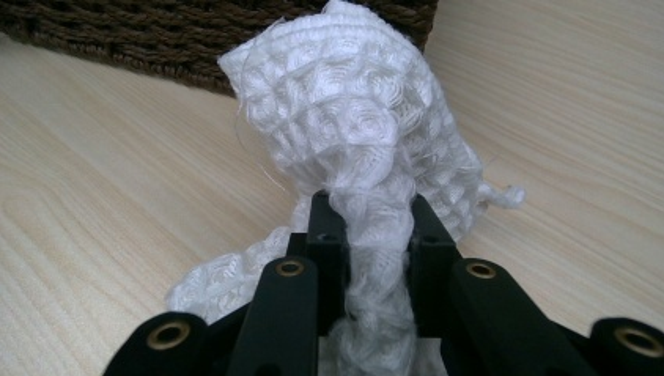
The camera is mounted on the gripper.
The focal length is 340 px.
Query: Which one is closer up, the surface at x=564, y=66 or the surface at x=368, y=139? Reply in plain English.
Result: Of the surface at x=564, y=66 and the surface at x=368, y=139, the lower depth value goes to the surface at x=368, y=139.
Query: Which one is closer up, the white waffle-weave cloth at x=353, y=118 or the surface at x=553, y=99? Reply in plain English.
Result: Of the white waffle-weave cloth at x=353, y=118 and the surface at x=553, y=99, the lower depth value goes to the white waffle-weave cloth at x=353, y=118.
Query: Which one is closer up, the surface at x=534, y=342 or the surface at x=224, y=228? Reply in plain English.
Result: Of the surface at x=534, y=342 and the surface at x=224, y=228, the lower depth value goes to the surface at x=534, y=342.
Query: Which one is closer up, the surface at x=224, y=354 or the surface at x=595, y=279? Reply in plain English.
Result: Of the surface at x=224, y=354 and the surface at x=595, y=279, the lower depth value goes to the surface at x=224, y=354.
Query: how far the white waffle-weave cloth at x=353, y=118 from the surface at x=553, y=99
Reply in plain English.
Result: The distance of the white waffle-weave cloth at x=353, y=118 from the surface at x=553, y=99 is about 7.9 in.
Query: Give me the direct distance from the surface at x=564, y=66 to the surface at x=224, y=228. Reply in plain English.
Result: Measured in 3D, the distance from the surface at x=564, y=66 to the surface at x=224, y=228 is 9.9 in.
